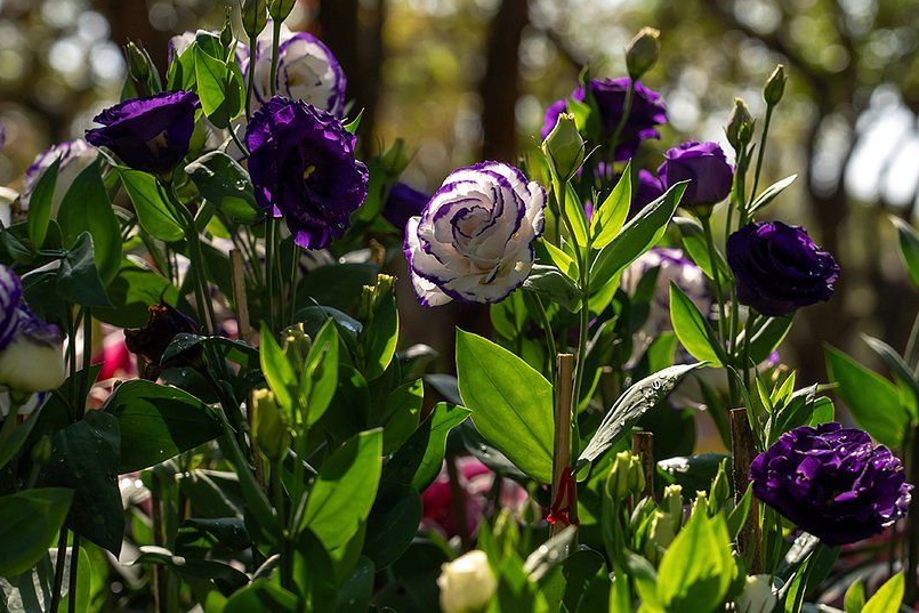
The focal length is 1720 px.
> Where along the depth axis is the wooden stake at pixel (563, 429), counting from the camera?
77.2 centimeters
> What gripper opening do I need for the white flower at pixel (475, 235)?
7.3 centimeters
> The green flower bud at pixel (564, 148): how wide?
1.9 centimeters
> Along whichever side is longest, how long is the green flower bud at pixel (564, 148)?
3.3 centimeters
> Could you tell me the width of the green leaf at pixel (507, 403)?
3.8 centimeters
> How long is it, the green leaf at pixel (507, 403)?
8.2 centimeters
